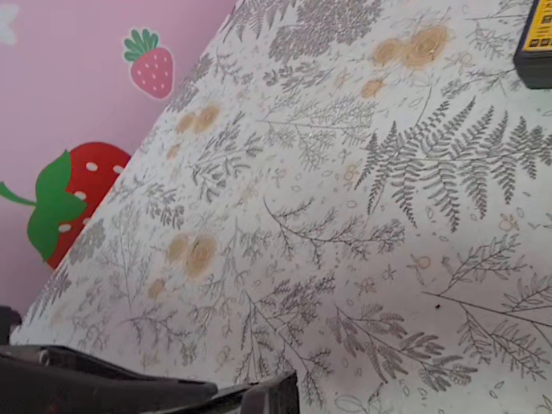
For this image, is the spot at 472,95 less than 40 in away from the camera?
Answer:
Yes.
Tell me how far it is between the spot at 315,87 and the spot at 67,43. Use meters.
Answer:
0.358
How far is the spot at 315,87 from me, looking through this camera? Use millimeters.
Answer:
517
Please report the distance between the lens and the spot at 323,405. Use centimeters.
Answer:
34.7
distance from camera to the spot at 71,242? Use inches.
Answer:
29.8
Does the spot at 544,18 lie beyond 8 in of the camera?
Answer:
Yes.
